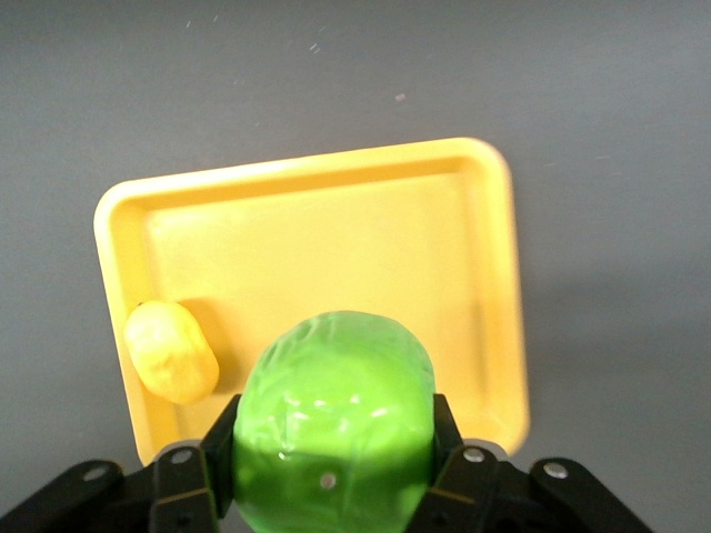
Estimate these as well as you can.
### The bright green apple near column 333, row 422 and the tray near column 467, row 255: distance?
10.6 inches

### how far away is the surface at column 554, row 188 from the surface at column 610, row 261
3.1 inches

### Distance to the surface at column 457, row 114 exceeds distance to the surface at column 354, row 332 by how much?
8.3 inches

### closer to camera: the tray near column 467, row 255 or the bright green apple near column 333, row 422?
the bright green apple

### Which of these two is further from the camera: the surface at column 500, row 429, the surface at column 318, row 504?
the surface at column 500, row 429

